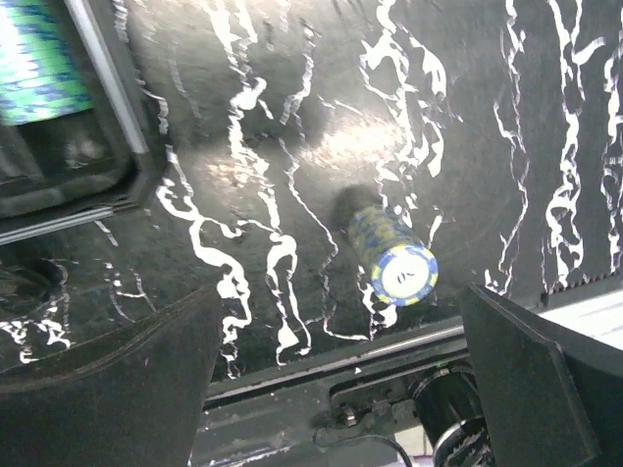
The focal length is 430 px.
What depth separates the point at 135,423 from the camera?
8.9 cm

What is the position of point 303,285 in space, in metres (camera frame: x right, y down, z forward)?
(-0.005, 0.037, 0.309)

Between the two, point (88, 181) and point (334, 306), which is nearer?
point (88, 181)

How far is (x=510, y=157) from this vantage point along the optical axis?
29.0cm

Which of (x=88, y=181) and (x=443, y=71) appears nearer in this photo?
(x=88, y=181)

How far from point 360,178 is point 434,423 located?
0.639ft

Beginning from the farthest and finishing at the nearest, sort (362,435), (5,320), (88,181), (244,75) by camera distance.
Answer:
(362,435) → (5,320) → (244,75) → (88,181)

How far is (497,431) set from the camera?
4.27 inches

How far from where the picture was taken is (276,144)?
0.265 meters

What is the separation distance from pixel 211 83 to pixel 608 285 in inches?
14.38

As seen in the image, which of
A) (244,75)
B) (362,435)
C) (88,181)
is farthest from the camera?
(362,435)

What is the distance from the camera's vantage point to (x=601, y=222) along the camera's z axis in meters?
0.325

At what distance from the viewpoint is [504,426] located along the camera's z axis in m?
0.104

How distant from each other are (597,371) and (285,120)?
0.223 meters

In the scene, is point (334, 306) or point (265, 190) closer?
point (265, 190)

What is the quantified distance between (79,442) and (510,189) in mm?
302

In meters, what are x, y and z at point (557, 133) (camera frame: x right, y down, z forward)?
(0.175, -0.071, 0.288)

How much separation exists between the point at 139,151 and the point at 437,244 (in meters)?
0.208

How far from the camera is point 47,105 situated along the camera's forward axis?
198 millimetres

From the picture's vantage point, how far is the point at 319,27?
0.792 ft

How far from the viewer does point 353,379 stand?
0.358 meters

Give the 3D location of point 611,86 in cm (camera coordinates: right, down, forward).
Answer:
(21.0, -10.3, 27.8)

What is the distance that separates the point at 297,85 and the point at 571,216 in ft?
0.770
